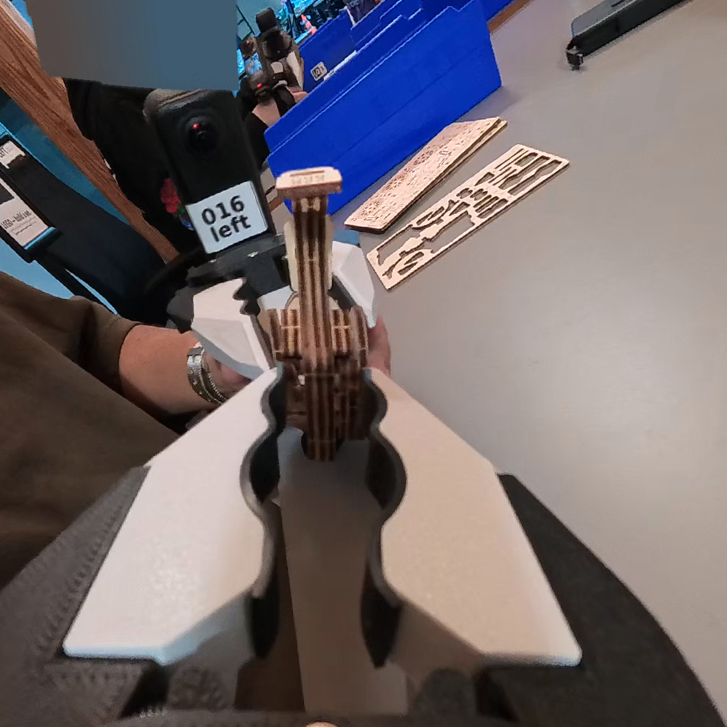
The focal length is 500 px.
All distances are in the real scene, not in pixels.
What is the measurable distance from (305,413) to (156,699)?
3.76 inches

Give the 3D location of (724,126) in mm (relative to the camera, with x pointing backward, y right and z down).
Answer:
(-339, 218, -141)

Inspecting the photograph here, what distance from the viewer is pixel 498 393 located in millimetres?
279

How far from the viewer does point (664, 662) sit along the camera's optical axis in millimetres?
62

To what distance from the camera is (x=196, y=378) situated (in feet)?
1.05

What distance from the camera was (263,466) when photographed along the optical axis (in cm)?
9.8

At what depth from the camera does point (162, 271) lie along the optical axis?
119.8cm

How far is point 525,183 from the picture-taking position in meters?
0.43

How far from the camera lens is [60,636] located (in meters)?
0.06

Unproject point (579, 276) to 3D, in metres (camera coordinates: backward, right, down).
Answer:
(-0.313, 0.127, -0.049)

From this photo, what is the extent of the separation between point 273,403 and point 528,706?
0.264ft

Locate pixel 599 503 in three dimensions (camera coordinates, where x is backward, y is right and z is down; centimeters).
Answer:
(-20.5, 9.5, 5.8)

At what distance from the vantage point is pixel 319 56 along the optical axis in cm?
152.2

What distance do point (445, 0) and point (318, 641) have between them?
73.7 cm

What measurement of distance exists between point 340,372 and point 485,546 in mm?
78

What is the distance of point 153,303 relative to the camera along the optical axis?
1260mm
